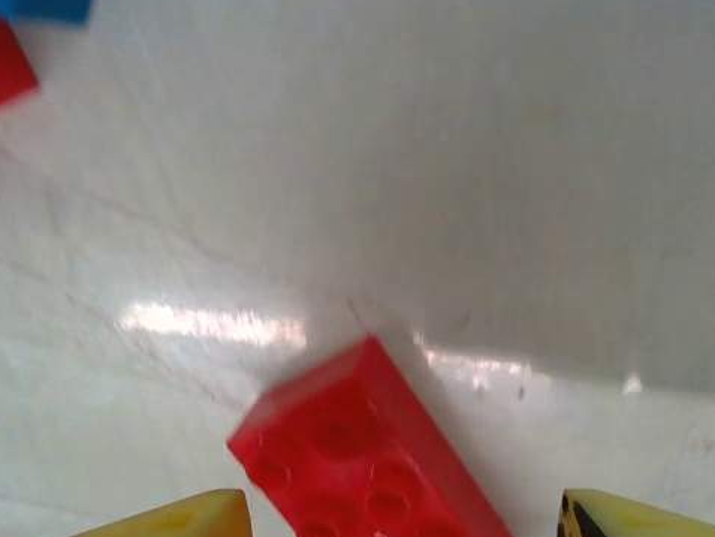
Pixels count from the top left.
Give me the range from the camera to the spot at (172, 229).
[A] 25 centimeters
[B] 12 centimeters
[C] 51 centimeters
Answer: [B] 12 centimeters
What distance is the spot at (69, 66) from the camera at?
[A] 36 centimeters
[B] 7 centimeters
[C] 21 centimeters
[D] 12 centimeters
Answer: [D] 12 centimeters
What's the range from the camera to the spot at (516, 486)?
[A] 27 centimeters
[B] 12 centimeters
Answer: [B] 12 centimeters
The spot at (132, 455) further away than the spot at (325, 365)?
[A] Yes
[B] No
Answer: [A] Yes
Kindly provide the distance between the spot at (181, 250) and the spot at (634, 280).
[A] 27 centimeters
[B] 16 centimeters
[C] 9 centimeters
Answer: [C] 9 centimeters
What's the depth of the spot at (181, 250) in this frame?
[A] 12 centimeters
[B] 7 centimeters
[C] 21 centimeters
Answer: [A] 12 centimeters
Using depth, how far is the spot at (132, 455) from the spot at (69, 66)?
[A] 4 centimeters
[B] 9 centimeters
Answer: [B] 9 centimeters
